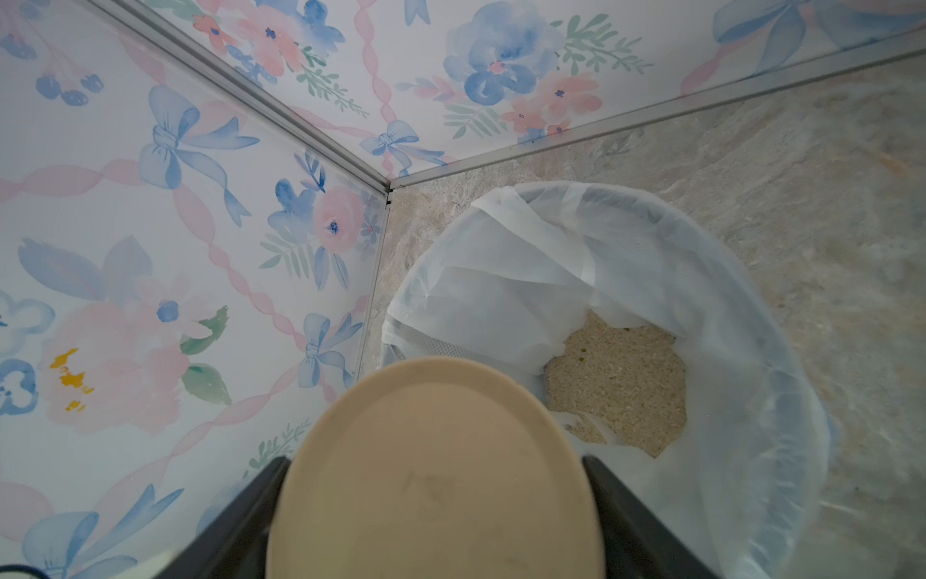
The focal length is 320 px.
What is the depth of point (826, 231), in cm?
31.9
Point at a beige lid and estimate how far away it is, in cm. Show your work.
Pixel: (435, 483)
Endpoints: (290, 468), (581, 468)
Apparent span = 581 - 290 = 291 px
Real span ≈ 7.0 cm
Distance from the camera = focal length × real span / apparent span = 320 × 7.0 / 291 = 7.7 cm
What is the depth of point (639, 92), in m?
0.450
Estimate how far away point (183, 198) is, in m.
0.507
